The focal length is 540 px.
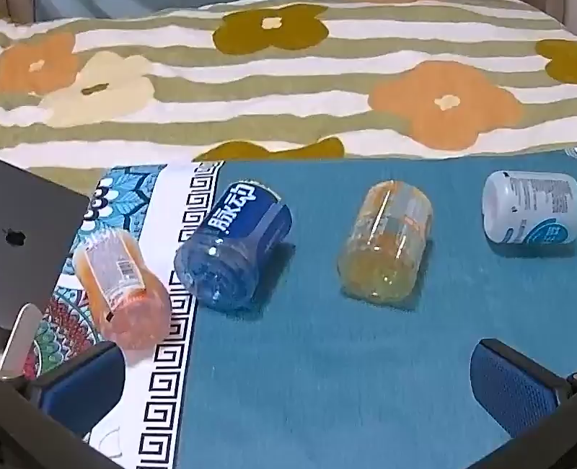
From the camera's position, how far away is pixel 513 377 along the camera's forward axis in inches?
4.35

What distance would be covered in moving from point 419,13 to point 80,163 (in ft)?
2.789

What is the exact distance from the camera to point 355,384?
0.358 meters

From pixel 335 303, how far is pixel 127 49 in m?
0.960

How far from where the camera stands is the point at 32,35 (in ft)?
4.139

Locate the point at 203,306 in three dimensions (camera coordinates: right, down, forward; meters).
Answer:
(-0.067, 0.056, 0.416)

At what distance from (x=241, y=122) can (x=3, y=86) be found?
0.643 m

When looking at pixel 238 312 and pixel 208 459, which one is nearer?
pixel 208 459

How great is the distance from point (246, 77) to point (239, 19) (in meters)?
0.263

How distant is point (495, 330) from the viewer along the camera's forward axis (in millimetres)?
377

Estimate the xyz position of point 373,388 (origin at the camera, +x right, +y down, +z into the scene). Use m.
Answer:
(0.058, 0.106, 0.355)

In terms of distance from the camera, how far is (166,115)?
96.9 centimetres

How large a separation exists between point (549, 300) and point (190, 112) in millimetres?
752

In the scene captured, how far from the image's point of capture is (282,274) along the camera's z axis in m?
0.435

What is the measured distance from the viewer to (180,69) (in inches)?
42.25

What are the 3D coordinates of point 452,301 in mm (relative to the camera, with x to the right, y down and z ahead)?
(127, 52, 401)

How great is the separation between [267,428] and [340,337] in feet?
0.291

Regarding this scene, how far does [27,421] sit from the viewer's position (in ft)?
0.249

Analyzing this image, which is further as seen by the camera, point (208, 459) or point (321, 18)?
point (321, 18)

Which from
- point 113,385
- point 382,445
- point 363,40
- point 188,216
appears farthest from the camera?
point 363,40

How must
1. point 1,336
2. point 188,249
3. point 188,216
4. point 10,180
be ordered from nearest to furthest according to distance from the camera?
point 188,249 → point 188,216 → point 1,336 → point 10,180

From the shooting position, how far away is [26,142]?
0.957 m

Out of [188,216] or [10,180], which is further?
[10,180]
